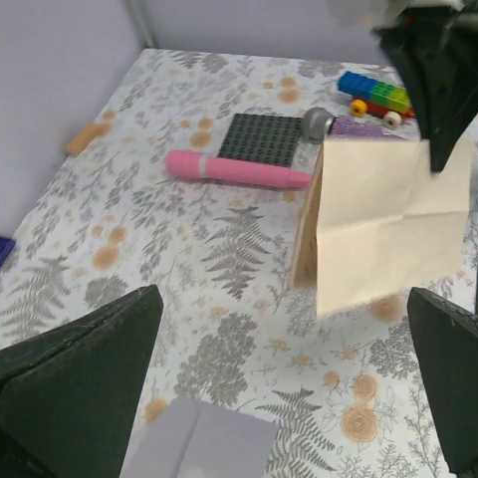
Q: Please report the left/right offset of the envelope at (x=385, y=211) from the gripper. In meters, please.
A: Right by 0.079 meters
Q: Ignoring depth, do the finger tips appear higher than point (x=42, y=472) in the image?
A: Yes
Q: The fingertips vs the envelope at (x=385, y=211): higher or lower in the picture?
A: Lower
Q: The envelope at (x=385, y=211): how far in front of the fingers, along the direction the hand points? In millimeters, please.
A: Approx. 152 millimeters
